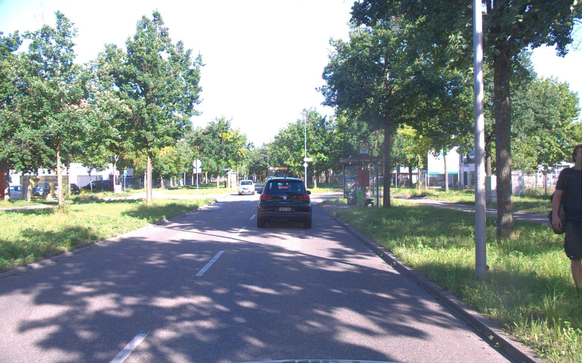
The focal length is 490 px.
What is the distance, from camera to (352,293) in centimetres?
676

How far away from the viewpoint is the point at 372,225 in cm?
1421

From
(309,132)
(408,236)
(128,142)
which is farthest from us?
(309,132)

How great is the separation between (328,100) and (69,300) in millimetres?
15886

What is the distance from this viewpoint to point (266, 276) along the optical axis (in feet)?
26.3

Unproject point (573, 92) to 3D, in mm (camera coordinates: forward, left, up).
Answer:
(48029, -27269, 8104)

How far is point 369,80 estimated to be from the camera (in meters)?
20.8

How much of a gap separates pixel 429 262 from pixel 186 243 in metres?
6.89

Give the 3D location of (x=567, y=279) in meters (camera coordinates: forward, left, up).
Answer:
(5.94, -3.30, -1.17)

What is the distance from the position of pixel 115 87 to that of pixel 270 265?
23827mm

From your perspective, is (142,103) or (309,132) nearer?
(142,103)

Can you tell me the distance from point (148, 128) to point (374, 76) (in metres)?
13.7

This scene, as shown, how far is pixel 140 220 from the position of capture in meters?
17.7

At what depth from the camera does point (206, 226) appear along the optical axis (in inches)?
680

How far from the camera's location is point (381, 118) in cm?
2210

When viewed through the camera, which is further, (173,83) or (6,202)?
(6,202)

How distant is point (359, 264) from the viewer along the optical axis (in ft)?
30.0

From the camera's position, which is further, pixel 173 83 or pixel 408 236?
pixel 173 83

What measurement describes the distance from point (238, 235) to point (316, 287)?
270 inches

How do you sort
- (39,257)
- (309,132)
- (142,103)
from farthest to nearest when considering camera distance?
(309,132), (142,103), (39,257)

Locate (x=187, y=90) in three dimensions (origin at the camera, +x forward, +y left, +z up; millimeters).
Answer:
(29510, 6510, 5082)

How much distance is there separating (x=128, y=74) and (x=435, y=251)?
21260 millimetres

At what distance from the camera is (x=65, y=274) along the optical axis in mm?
8666
